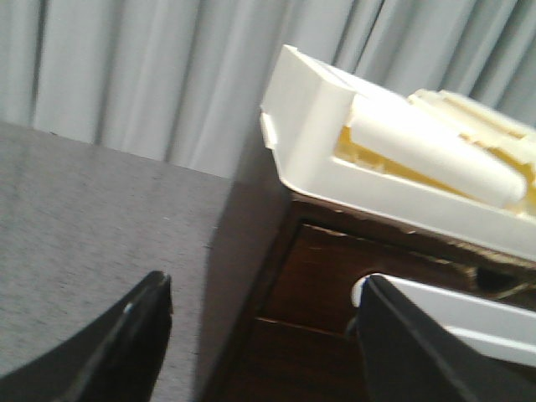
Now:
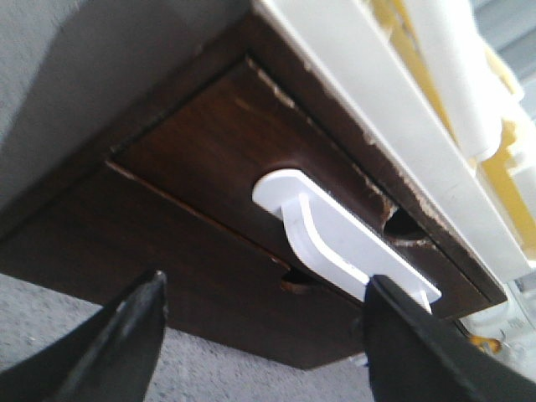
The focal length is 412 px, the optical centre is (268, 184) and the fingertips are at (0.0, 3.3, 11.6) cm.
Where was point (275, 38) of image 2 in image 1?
[311, 206]
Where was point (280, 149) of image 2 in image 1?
[355, 264]
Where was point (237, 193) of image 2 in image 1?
[343, 305]
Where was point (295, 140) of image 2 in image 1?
[359, 254]
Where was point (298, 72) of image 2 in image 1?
[335, 215]
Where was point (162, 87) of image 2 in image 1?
[269, 259]
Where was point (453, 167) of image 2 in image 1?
[495, 219]
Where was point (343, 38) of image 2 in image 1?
[352, 185]
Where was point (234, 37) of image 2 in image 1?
[290, 217]
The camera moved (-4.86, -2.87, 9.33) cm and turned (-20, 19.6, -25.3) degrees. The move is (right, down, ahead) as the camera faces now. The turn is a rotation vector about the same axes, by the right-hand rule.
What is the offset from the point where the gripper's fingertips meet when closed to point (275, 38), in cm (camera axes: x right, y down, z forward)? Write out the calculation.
In image 1: (311, 206)
Lens distortion: small
With the camera's turn undone = (311, 206) rotated by (20, -19.6, 25.3) degrees = (189, 46)
Parallax in x = 189 - 275 = -86 px
Pixels from centre = 189 - 268 = -79 px
Depth = (focal length * move right - pixels from centre * move ahead) / parallax = (412 * (-4.86) - (-79) * 9.33) / (-86) = (-2002.32 - (-737.07)) / (-86) = -1265.25 / (-86) = 14.7 cm
Right of the camera = (x - centre x) * depth / focal length = (275 - 268) * 14.7 / 412 = 0.2 cm
Down from the camera = (y - centre y) * depth / focal length = (38 - 184) * 14.7 / 412 = -5.2 cm
Offset = (right, down, depth) - fingertips = (0.2, -5.2, 14.7) - (0.0, 3.3, 11.6) = (0.2, -8.5, 3.1) cm
Between the fingers? no
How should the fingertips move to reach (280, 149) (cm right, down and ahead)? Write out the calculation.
In image 1: (355, 264)
Lens distortion: small
With the camera's turn undone = (355, 264) rotated by (20, -19.6, 25.3) degrees = (205, 120)
Parallax in x = 205 - 280 = -75 px
Pixels from centre = 205 - 268 = -63 px
Depth = (focal length * move right - pixels from centre * move ahead) / parallax = (412 * (-4.86) - (-63) * 9.33) / (-75) = (-2002.32 - (-587.79)) / (-75) = -1414.53 / (-75) = 18.9 cm
Right of the camera = (x - centre x) * depth / focal length = (280 - 268) * 18.9 / 412 = 0.6 cm
Down from the camera = (y - centre y) * depth / focal length = (149 - 184) * 18.9 / 412 = -1.6 cm
Offset = (right, down, depth) - fingertips = (0.6, -1.6, 18.9) - (0.0, 3.3, 11.6) = (0.6, -4.9, 7.3) cm
Between the fingers? no
